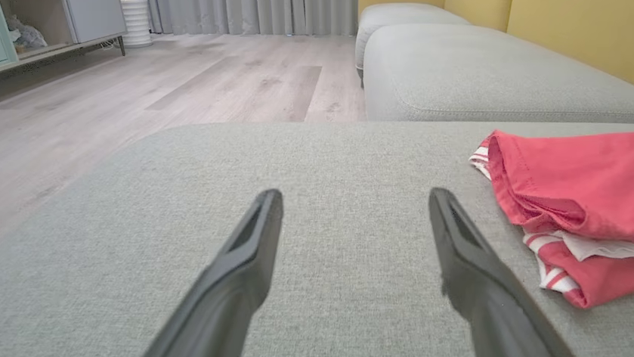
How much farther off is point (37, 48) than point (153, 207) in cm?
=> 190.4 centimeters
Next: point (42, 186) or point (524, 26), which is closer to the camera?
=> point (42, 186)
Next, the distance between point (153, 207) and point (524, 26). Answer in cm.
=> 151.7 centimeters
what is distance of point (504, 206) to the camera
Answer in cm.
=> 26.0 centimeters
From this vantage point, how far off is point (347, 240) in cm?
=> 25.6 centimeters
